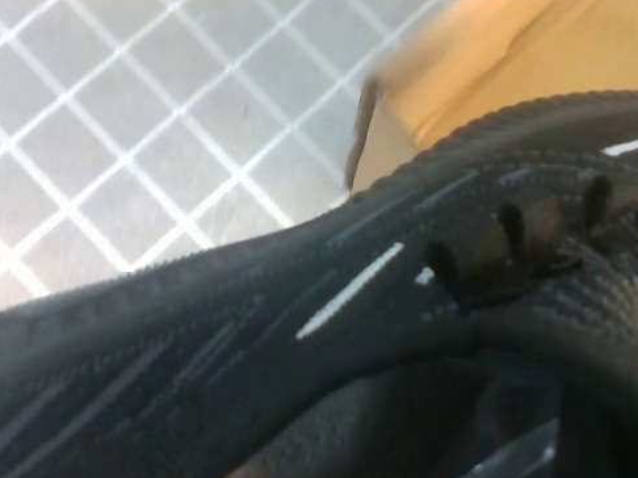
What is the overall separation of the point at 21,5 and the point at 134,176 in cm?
12.0

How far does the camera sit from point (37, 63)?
0.445 metres

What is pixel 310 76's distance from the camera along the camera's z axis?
17.68 inches

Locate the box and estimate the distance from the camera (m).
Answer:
(545, 25), 0.458 m

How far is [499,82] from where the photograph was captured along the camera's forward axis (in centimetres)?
44.9

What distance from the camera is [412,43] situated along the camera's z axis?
32.3cm

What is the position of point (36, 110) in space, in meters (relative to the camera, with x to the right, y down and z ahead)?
(-0.154, -0.070, 0.437)

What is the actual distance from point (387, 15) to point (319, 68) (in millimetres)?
52

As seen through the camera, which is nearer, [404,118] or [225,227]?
[404,118]

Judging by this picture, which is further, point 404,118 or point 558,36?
point 558,36

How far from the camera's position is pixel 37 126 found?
43.5cm

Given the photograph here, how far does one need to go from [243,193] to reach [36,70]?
5.29 inches

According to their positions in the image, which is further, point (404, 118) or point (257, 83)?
point (257, 83)

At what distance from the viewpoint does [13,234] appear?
1.373ft

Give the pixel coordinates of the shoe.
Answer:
[307, 300]

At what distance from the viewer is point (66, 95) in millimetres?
440

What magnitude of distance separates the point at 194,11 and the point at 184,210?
0.388ft

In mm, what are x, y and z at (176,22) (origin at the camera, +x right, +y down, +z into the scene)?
(-80, -122, 455)

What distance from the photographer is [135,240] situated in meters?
0.420
